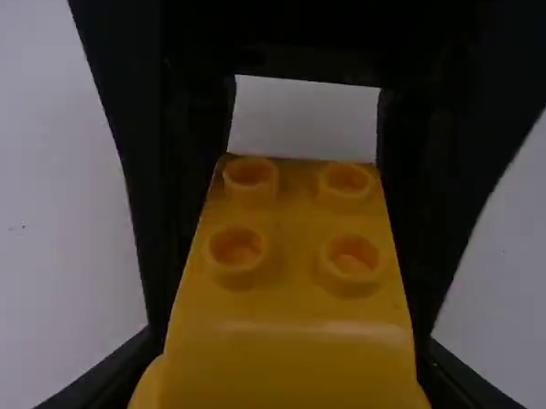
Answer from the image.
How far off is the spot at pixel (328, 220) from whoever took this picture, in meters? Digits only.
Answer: 0.063
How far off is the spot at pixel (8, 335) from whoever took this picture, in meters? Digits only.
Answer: 0.102
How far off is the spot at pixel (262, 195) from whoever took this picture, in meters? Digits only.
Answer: 0.063
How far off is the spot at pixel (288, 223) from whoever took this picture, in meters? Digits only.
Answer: 0.061
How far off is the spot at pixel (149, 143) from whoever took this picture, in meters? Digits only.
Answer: 0.058
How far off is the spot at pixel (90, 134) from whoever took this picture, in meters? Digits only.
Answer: 0.173
